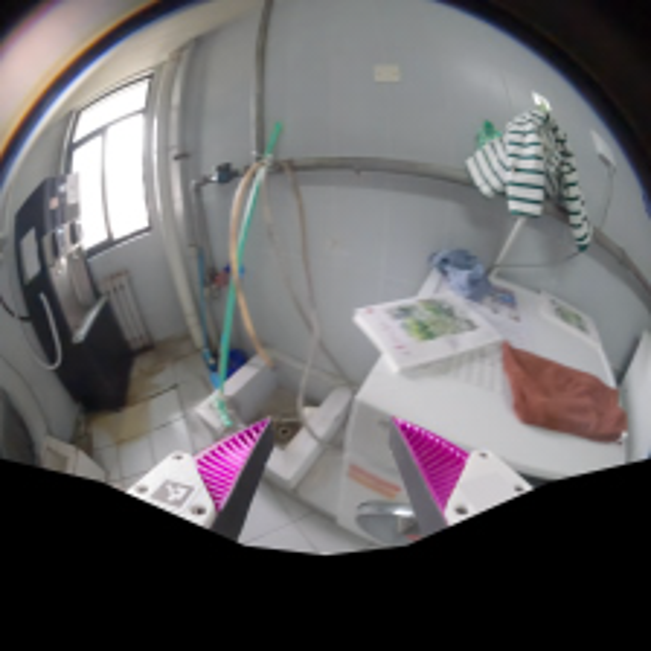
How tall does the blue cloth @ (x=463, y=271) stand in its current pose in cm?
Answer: about 4.5 centimetres
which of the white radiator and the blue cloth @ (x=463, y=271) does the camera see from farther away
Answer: the white radiator
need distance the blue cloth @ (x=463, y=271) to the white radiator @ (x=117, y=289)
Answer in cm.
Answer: about 219.3 centimetres
